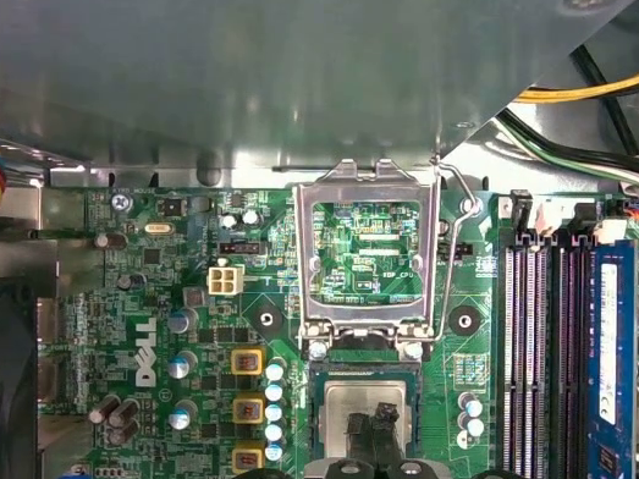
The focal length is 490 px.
Q: How far is the cpu at (x=346, y=407) from me, looking through this camera?
A: 177 mm
Q: The point at (x=282, y=154) and the green board at (x=100, y=312): which one is nearer to the camera?
A: The point at (x=282, y=154)
Q: the camera and the white logo at (x=148, y=368) more than 400 mm apart? Return a boolean.
A: False
Q: Quick one: depth of the round capacitors at (x=273, y=411)?
A: 176 mm
Q: At what distance from the camera does the point at (x=313, y=241) appear?
A: 179 mm
Q: Looking at this photo, what's the depth of the point at (x=392, y=15)?
A: 61 mm
Q: Please report the distance between the lens and the point at (x=475, y=77).
A: 82 mm
